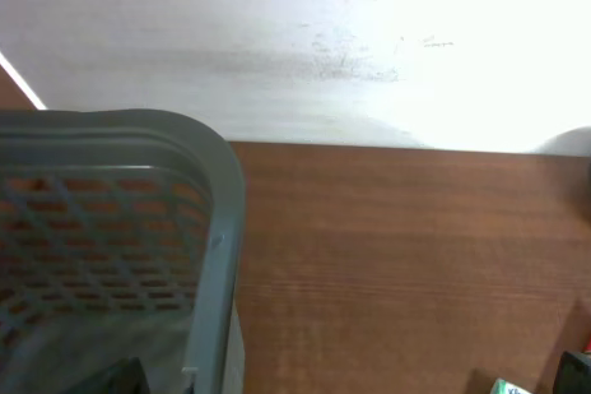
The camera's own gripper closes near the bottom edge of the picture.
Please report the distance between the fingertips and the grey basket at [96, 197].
Distance is 262 millimetres.
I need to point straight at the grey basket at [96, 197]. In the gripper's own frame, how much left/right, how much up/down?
Move 176 millimetres left and 31 millimetres down.
